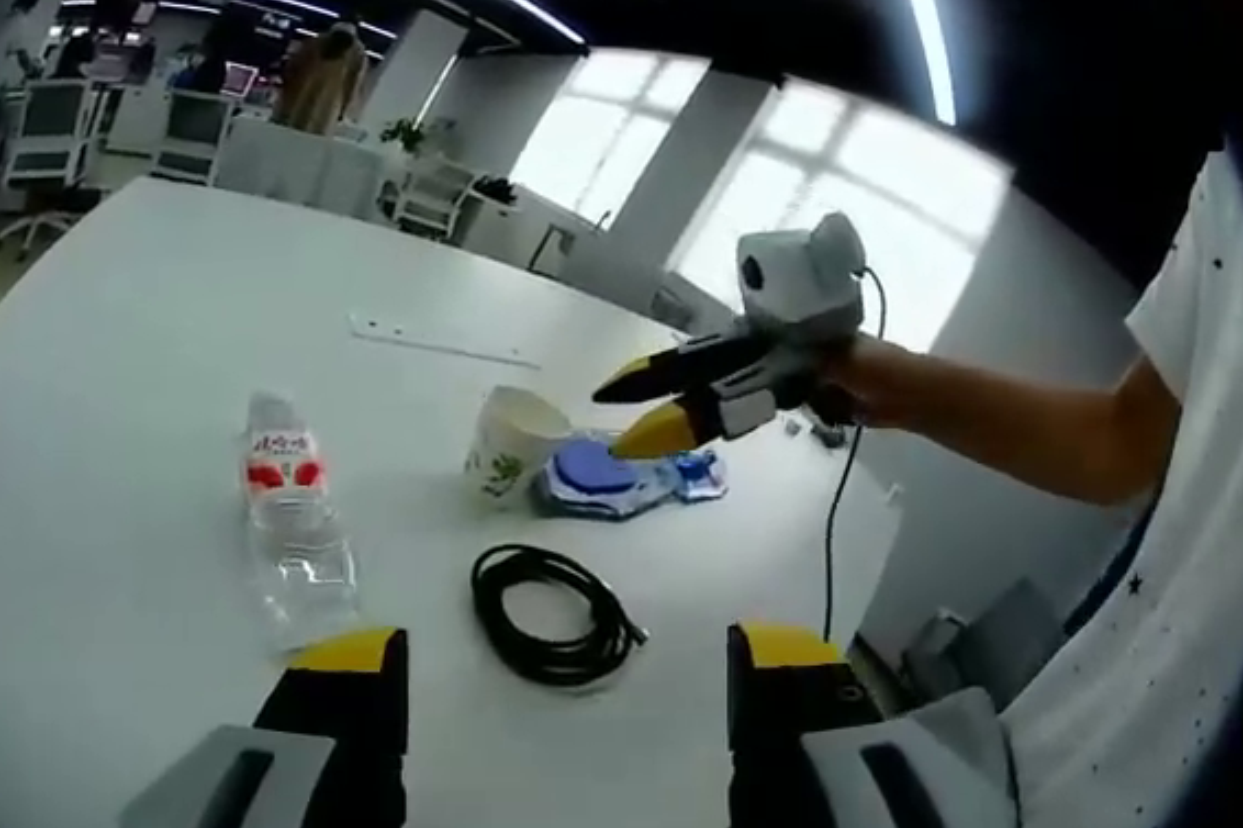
[request] Does the white paper cup sit sideways between the bottle @ x=299, y=547 and the image's right edge?
[reply] yes
[request] Reading across the image the way English is read, which one comes earlier, the white paper cup or the bottle @ x=299, y=547?
[reply] the bottle
[request] Rebuilding this photo as paper cutout layers, should the white paper cup be placed in front of the bottle @ x=299, y=547?
[reply] no
